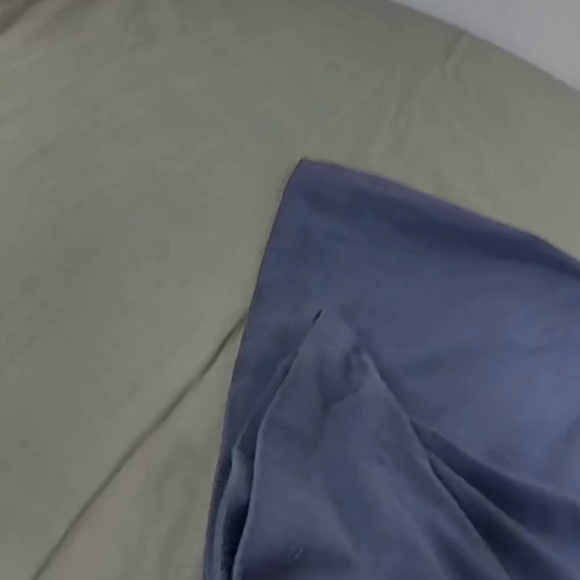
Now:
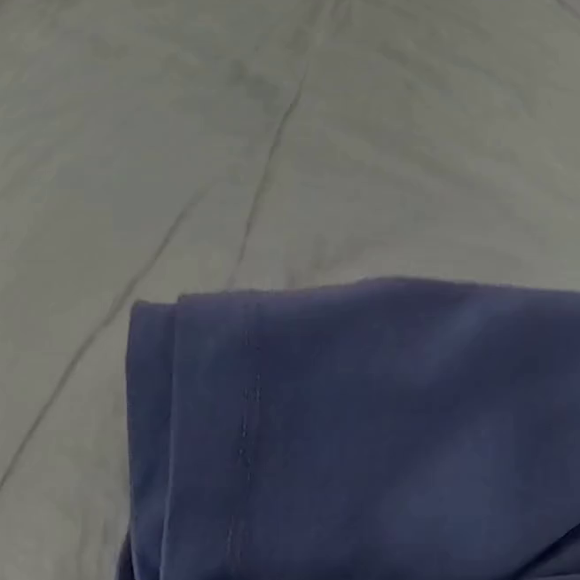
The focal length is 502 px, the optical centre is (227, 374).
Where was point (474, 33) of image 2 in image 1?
[517, 167]
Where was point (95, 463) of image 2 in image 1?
[139, 552]
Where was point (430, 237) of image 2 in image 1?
[442, 392]
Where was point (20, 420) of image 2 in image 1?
[75, 499]
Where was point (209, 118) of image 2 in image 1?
[272, 223]
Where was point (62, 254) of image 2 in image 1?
[124, 340]
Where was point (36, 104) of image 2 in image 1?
[109, 155]
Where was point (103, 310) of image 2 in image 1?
[158, 409]
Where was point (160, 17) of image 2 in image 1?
[236, 84]
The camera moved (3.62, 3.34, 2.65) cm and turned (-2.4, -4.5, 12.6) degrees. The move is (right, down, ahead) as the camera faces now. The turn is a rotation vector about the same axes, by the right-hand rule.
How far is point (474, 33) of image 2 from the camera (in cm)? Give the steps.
Same point in image 1: (517, 167)
Lens distortion: too large to triangulate
Depth by eye ~ 35.4 cm
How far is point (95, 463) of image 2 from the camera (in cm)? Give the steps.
Same point in image 1: (139, 552)
Lens distortion: too large to triangulate
Depth by eye ~ 14.8 cm
